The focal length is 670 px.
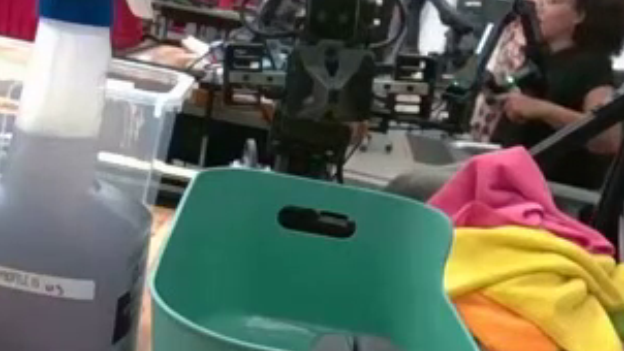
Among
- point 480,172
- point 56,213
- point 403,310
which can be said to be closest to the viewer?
point 56,213

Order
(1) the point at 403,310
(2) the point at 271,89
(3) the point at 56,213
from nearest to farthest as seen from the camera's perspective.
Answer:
(3) the point at 56,213, (1) the point at 403,310, (2) the point at 271,89

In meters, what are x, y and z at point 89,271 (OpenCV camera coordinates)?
(-0.105, 0.045, 0.309)

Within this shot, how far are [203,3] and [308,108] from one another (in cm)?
302.7

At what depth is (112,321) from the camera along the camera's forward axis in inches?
12.71

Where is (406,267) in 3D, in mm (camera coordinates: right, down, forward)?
(71, 70, 506)

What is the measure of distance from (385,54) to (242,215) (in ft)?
0.668

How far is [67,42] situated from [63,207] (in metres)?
0.074

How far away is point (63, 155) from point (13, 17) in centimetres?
182.8

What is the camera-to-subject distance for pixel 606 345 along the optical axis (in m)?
0.555

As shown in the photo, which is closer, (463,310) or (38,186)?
(38,186)

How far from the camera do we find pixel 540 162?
0.788 metres

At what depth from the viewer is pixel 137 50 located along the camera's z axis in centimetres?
211.7

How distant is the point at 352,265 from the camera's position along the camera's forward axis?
520mm

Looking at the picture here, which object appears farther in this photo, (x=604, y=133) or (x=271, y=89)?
(x=604, y=133)

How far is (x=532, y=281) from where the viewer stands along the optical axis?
0.583m

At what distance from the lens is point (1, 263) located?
0.304 metres

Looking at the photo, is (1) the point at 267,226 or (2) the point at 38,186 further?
(1) the point at 267,226

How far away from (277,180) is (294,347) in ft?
0.414

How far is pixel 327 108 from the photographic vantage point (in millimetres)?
543

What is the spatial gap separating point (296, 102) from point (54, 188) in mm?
283

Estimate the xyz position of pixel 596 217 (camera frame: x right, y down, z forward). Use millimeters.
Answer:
(328, 50, 778)

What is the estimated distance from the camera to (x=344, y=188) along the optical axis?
0.513 m
